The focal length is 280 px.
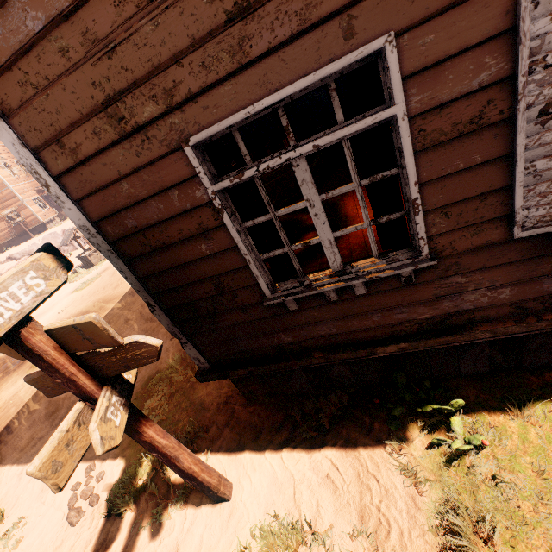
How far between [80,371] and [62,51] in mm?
2132

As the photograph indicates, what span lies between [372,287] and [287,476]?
7.60 feet

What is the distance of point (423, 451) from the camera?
8.89 feet

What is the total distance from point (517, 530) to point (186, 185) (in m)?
3.63

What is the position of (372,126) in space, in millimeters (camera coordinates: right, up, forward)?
(616, 959, 1769)

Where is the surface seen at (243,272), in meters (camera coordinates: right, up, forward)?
(-0.30, 0.04, 2.55)

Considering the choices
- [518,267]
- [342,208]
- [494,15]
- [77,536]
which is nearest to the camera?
[494,15]

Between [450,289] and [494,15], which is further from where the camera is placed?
[450,289]

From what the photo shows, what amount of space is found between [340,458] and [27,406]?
7817 millimetres

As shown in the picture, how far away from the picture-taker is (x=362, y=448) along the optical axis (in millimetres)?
2955

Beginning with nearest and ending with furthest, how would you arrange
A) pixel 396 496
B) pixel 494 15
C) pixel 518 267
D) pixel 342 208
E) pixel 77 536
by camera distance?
pixel 494 15 → pixel 518 267 → pixel 396 496 → pixel 77 536 → pixel 342 208

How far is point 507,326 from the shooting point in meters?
2.37

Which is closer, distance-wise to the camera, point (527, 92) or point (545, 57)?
point (545, 57)

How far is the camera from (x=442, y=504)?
237cm

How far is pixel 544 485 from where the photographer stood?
2.16m

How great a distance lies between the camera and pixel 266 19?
1516mm

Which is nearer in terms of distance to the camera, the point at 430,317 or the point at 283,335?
the point at 430,317

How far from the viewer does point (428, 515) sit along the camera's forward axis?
2.27 metres

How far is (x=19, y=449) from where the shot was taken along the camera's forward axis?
552cm

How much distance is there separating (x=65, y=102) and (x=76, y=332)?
1571 mm

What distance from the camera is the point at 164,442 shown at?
250 cm

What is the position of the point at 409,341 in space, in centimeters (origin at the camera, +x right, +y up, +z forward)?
(127, -62, 264)

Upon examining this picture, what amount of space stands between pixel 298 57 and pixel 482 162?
131 centimetres
